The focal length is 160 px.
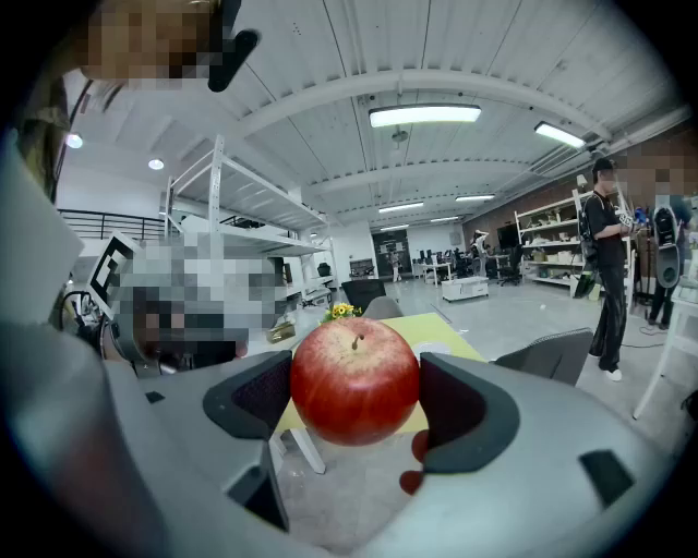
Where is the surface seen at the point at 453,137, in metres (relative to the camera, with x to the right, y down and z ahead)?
(1.625, -2.219, 1.962)

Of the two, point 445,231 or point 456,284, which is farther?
point 445,231

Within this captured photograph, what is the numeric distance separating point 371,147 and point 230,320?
3007 mm

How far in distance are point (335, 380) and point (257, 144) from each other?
263.9cm

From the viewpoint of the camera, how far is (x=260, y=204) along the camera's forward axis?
141.1cm

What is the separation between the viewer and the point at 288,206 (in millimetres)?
1607

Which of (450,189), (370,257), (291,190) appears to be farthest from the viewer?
(370,257)

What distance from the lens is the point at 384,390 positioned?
6.3 cm

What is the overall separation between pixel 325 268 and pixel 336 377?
6.04 meters

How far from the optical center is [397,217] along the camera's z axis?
17.857 feet

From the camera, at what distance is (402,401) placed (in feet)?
0.21

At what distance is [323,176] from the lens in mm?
2953

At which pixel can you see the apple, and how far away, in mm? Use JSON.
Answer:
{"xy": [354, 380], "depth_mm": 64}

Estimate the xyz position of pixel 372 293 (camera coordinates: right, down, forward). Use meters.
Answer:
(0.206, 0.208, 1.729)

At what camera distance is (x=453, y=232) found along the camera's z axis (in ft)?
16.55

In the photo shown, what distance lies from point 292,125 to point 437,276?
547.4cm

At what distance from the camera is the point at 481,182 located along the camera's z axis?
3428 mm

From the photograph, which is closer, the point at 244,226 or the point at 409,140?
the point at 409,140
